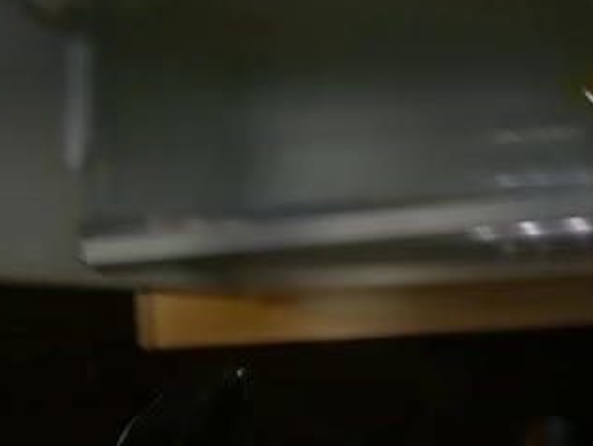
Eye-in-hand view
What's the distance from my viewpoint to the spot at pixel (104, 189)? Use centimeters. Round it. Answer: 45
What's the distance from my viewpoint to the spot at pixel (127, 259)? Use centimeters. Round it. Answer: 42
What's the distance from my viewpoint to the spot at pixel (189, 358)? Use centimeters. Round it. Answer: 81
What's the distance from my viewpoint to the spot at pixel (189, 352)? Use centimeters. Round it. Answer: 81
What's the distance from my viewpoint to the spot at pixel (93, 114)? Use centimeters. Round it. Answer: 45
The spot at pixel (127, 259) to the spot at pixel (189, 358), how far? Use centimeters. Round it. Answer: 41
